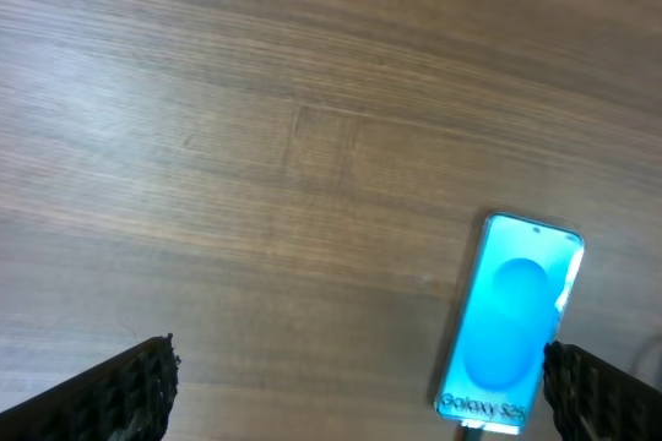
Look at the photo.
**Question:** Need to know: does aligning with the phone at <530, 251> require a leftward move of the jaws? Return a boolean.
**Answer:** false

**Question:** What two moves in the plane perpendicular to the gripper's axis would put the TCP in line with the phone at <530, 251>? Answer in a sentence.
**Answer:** To center the phone at <530, 251> on the tool axis, the gripper moves 109 mm right and 62 mm down.

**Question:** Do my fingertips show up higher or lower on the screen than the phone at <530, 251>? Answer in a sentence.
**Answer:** In the image, the fingertips appear lower than the phone at <530, 251>.

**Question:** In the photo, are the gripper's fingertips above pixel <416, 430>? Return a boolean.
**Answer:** True.

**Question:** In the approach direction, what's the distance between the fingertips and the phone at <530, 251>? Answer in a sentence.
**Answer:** The along-axis distance from the fingertips to the phone at <530, 251> works out to 159 mm.

